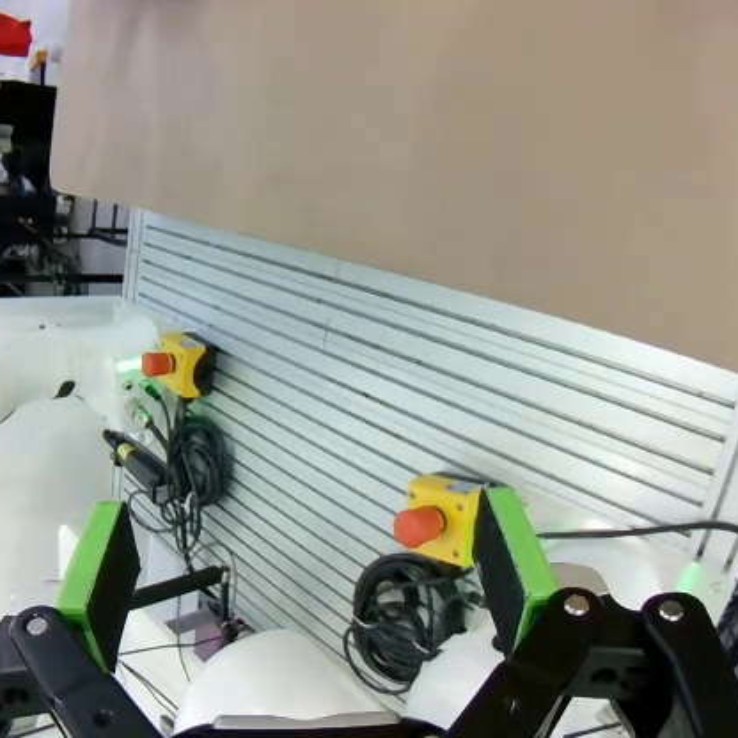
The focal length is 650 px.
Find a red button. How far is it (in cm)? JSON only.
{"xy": [419, 526], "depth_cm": 58.5}
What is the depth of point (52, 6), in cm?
330.5
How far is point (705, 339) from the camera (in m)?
0.355
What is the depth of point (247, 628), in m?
0.934
